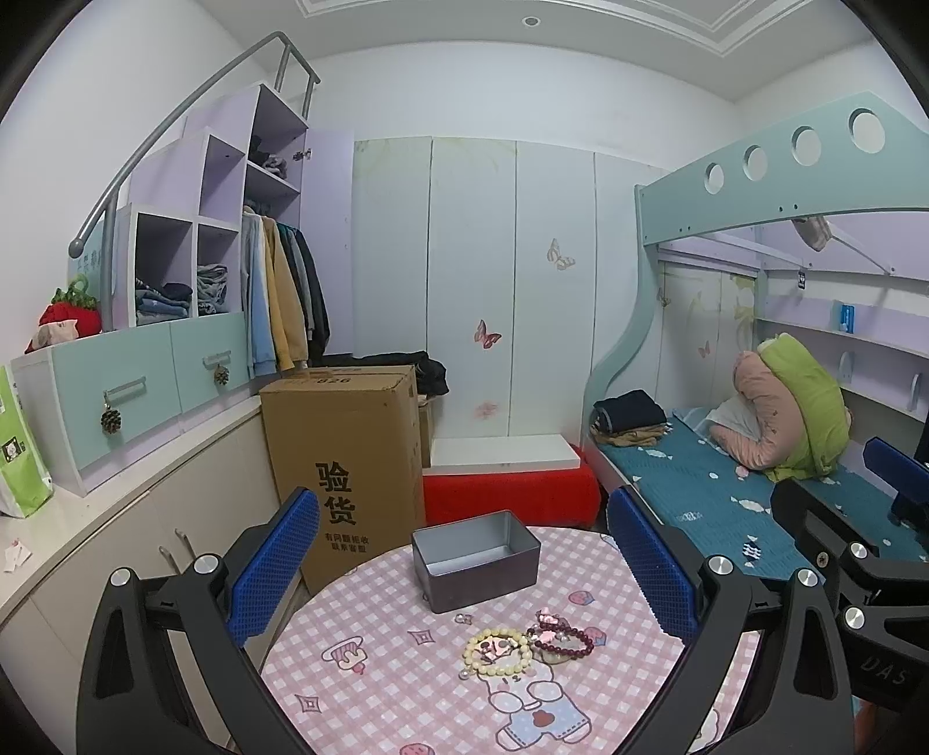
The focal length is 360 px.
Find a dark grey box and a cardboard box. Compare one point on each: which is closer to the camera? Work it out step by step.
Dark grey box: at (501, 567), depth ≈ 38.5 cm
Cardboard box: at (427, 407), depth ≈ 147.5 cm
Compare the depths: 38.5 < 147.5
Answer: dark grey box
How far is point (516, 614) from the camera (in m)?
0.368
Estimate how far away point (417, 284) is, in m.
1.585
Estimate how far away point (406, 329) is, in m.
1.632
